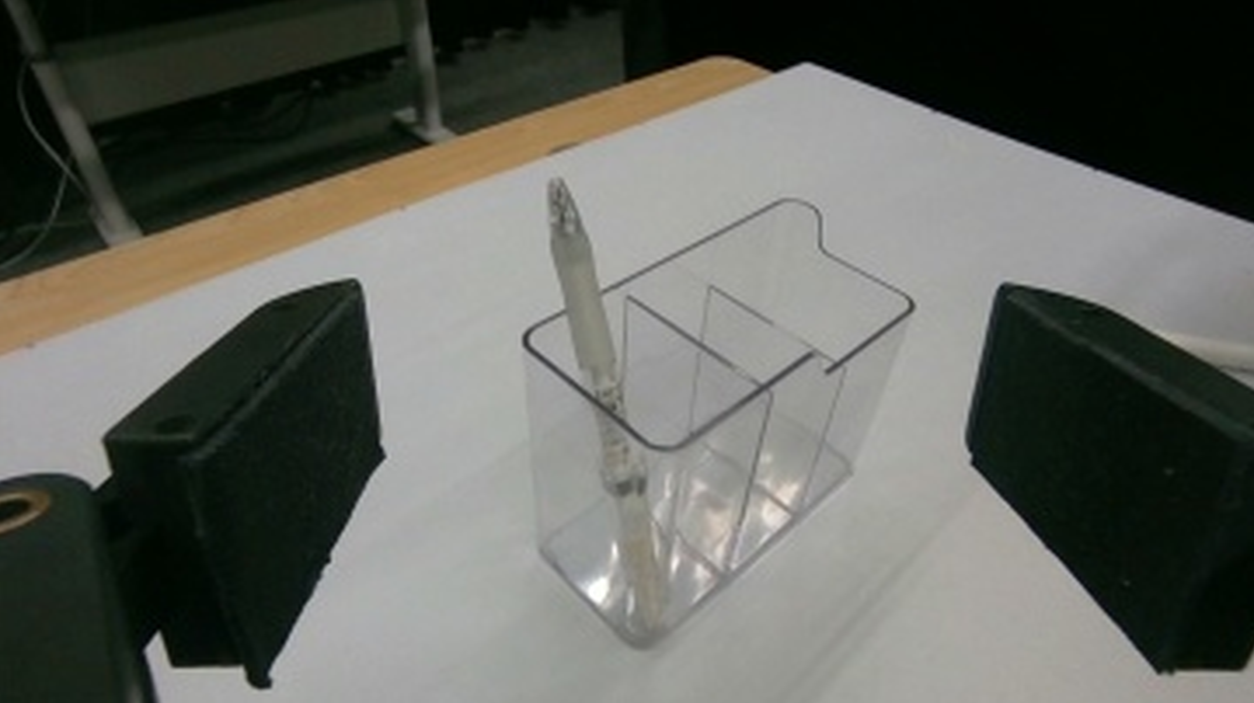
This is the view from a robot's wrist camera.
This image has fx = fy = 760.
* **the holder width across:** 150 mm
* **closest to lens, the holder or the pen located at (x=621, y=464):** the pen
